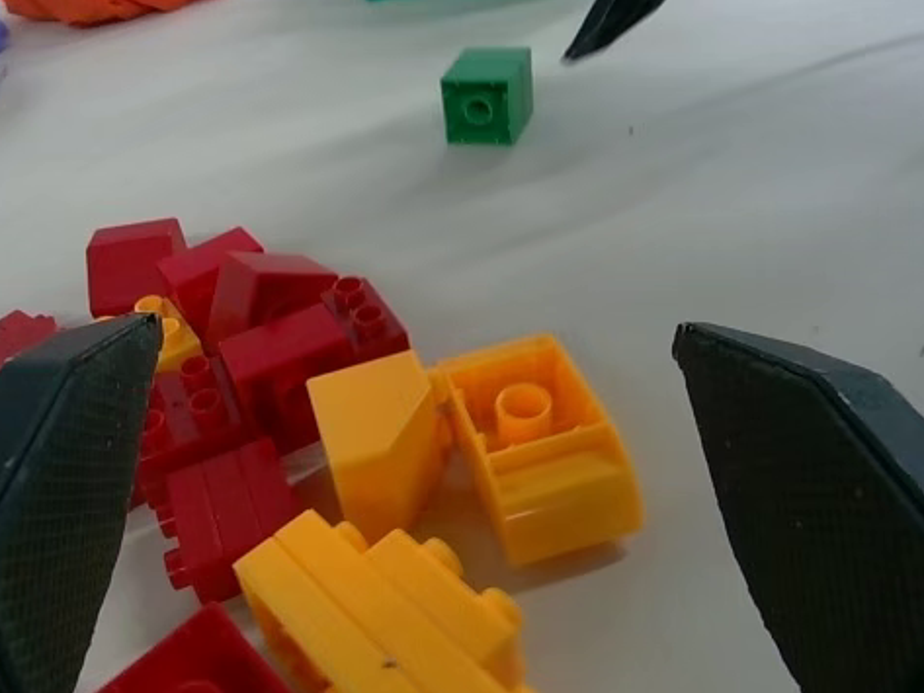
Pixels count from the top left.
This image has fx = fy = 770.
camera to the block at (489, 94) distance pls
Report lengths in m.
Roughly 0.334m.

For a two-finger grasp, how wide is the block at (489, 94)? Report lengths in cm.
It's about 4.3cm across.

